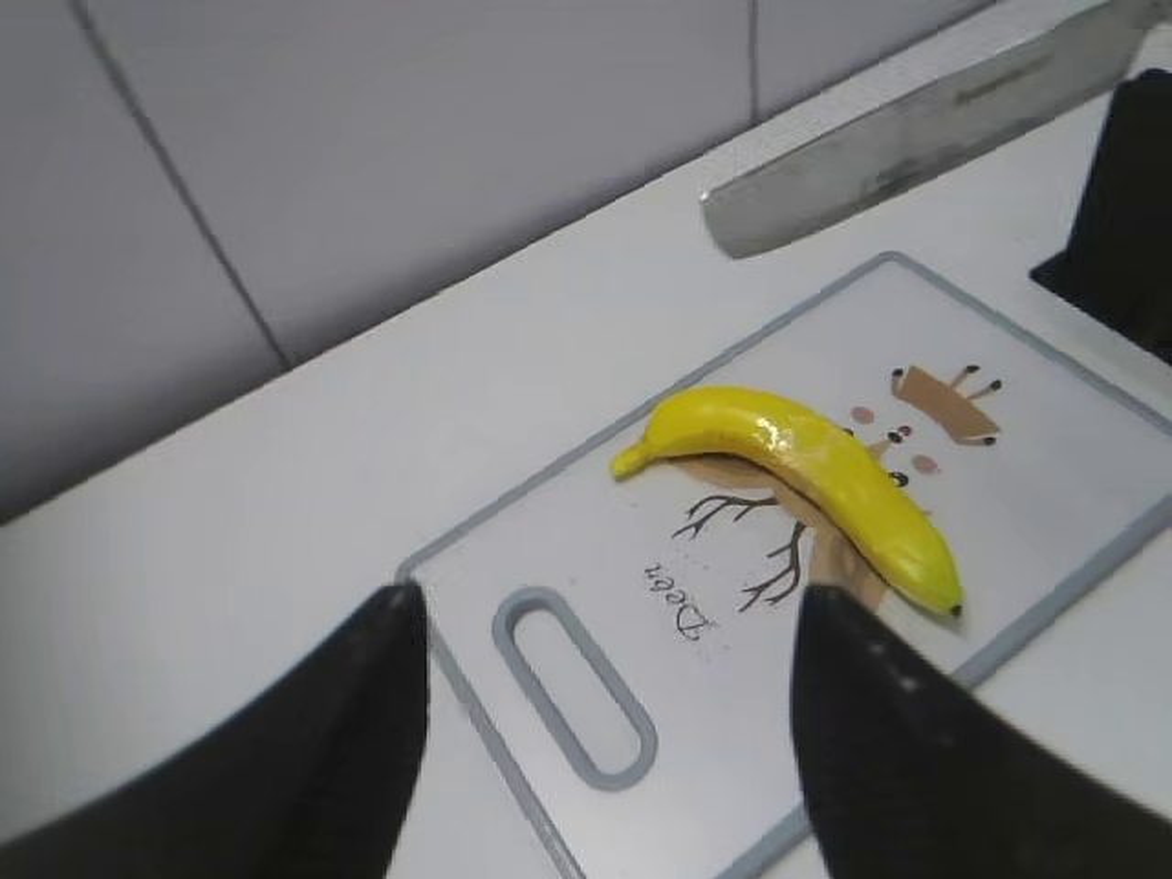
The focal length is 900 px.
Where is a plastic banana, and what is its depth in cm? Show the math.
Pixel: (766, 429)
Opposite edges: (650, 416), (944, 540)
Apparent size = √((944 - 650)² + (540 - 416)²) = 319 px
Real size ≈ 16.2 cm
Distance from the camera = focal length × real size / apparent size = 900 × 16.2 / 319 = 45.7 cm
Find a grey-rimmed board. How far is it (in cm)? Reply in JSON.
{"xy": [1048, 508], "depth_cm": 44.7}
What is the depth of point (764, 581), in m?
0.446
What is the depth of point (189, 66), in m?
0.490
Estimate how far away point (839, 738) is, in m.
0.113
